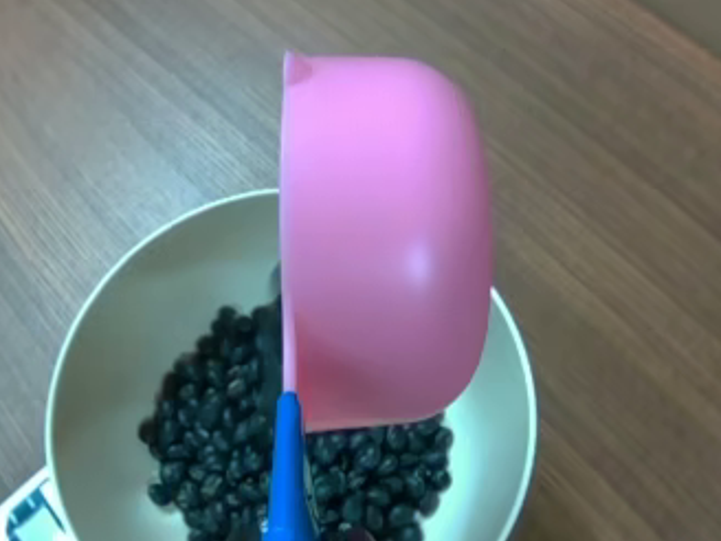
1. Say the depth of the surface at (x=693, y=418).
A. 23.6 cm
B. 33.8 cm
B
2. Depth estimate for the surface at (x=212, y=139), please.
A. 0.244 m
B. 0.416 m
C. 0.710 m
B
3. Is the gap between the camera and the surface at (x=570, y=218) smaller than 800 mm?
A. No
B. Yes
B
